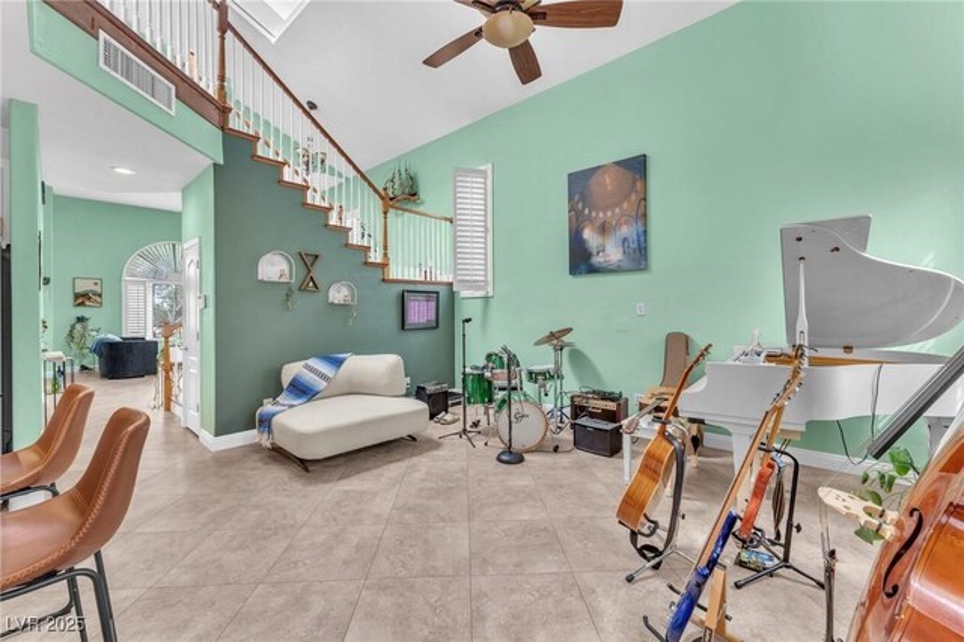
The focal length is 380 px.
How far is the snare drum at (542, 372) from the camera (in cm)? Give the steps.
Endpoints: (526, 375), (554, 372)
Physical size ≈ 28.7 cm
Size in pixels = √((554 − 526)² + (375 − 372)²) = 28 px
Depth = focal length × physical size / size in pixels = 380 × 28.7 / 28 = 389.5 cm
